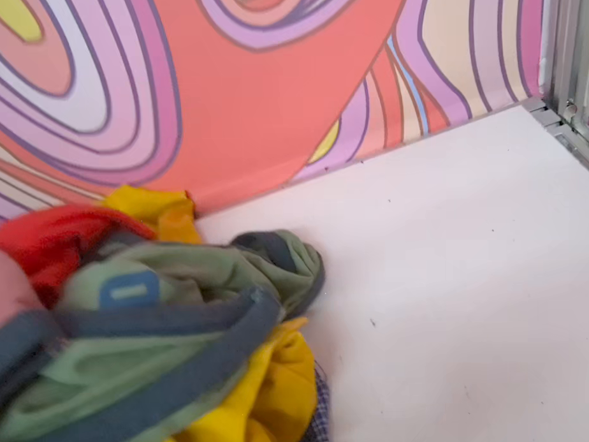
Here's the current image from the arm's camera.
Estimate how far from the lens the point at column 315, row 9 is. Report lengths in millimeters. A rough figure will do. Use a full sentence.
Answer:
Relative to the camera, the point at column 315, row 9 sits at a depth of 392 mm.
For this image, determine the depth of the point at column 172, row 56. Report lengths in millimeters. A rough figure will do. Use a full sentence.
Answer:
The estimated depth of the point at column 172, row 56 from the camera is 411 mm.
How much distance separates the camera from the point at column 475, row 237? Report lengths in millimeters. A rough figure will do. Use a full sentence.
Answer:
The estimated depth of the point at column 475, row 237 from the camera is 319 mm.
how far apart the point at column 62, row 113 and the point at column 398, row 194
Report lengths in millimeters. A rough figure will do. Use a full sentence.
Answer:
A string stretched from the point at column 62, row 113 to the point at column 398, row 194 would measure 314 mm.
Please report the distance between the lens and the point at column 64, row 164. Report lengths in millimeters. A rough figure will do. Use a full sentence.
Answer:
Relative to the camera, the point at column 64, row 164 sits at a depth of 464 mm.
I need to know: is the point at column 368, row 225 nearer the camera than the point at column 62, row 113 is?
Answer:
yes
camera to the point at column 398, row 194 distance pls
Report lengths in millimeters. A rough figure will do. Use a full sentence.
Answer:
From where the picture was taken, the point at column 398, row 194 is about 384 mm away.
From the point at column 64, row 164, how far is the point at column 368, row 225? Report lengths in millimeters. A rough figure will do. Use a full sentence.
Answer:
As the crow flies, the point at column 64, row 164 to the point at column 368, row 225 is 304 mm.
